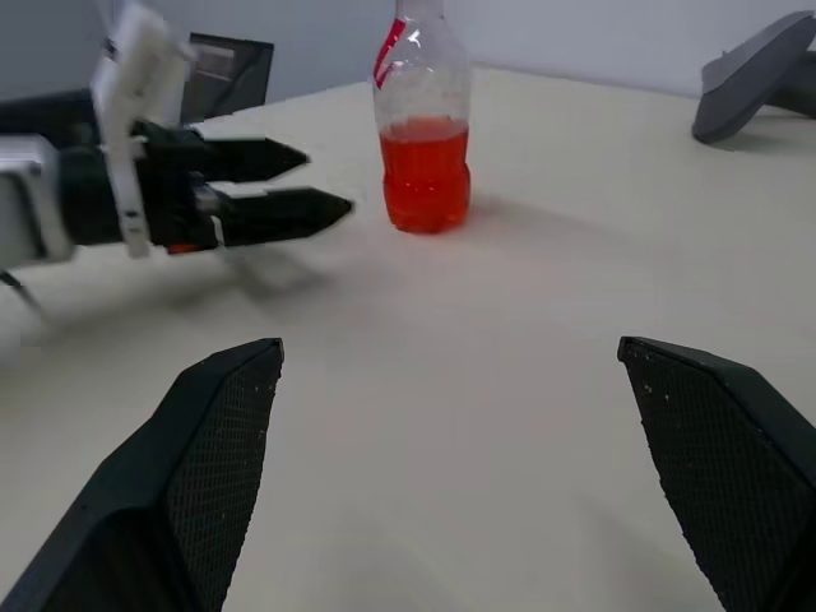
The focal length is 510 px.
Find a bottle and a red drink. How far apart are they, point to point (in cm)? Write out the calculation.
Bottle: pixel (423, 66), depth ≈ 29.1 cm
Red drink: pixel (423, 147), depth ≈ 31.1 cm
Gap across the image ≈ 4.1 cm
Depth gap = 31.1 - 29.1 = 2.0 cm
Total distance = √(gap across the image² + depth gap²) = √(4.1² + 2.0²) = 4.6 cm
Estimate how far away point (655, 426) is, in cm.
9.3
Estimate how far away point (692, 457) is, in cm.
7.8
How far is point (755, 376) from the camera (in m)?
0.075
